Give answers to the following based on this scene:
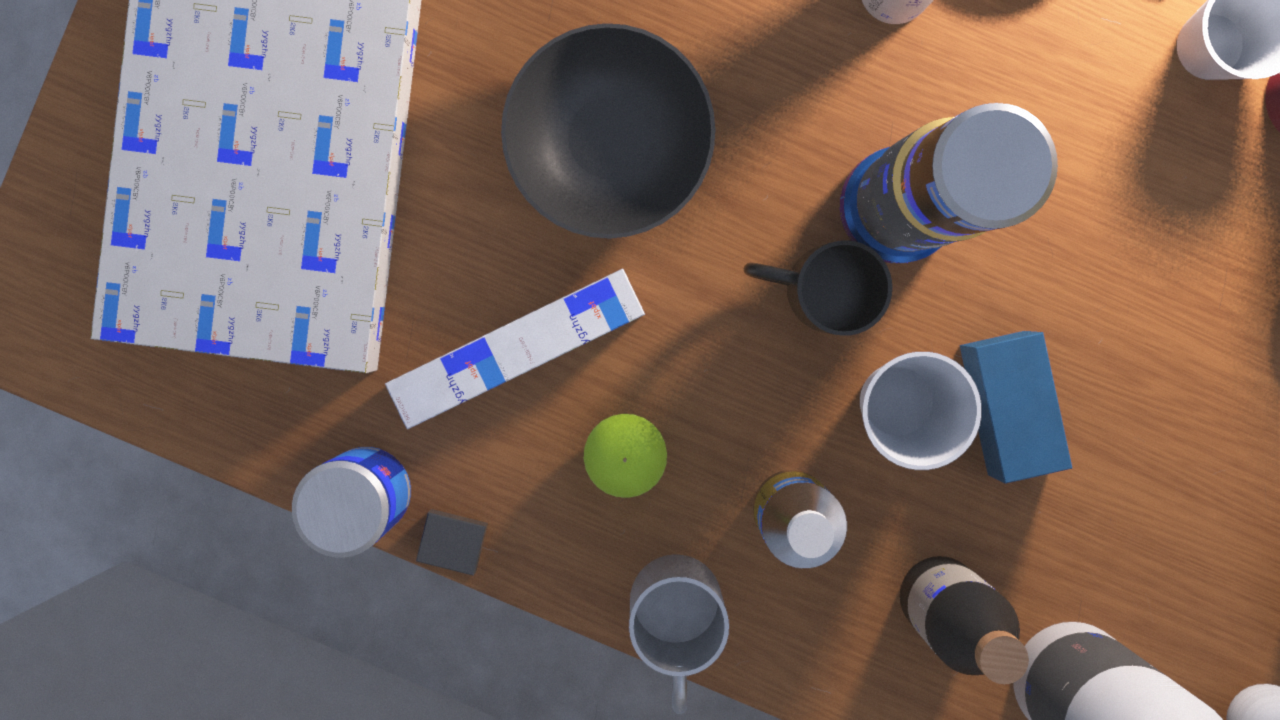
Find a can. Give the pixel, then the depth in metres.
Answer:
(351, 501), 1.170 metres

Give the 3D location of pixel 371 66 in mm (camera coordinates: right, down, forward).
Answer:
(-191, -209, 1227)

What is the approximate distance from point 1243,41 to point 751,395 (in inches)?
17.62

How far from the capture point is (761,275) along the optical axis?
1.22m

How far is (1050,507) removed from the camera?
4.242ft

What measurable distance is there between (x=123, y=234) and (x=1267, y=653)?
898 millimetres

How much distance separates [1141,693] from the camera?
107.0cm

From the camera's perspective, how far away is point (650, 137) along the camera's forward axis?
1.28 meters

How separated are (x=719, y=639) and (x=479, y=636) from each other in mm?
1077

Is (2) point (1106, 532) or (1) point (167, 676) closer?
(2) point (1106, 532)

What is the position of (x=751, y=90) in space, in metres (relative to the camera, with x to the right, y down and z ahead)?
(0.083, -0.200, 1.282)

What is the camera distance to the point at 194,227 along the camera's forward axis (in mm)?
1231

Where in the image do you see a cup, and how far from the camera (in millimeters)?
[921, 410], 1286 millimeters

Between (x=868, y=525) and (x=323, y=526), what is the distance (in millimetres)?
405

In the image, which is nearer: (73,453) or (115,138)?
(115,138)

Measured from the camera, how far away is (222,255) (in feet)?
4.04

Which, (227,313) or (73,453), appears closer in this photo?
(227,313)

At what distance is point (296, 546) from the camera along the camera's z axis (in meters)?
2.23

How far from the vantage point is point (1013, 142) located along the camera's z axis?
0.91m
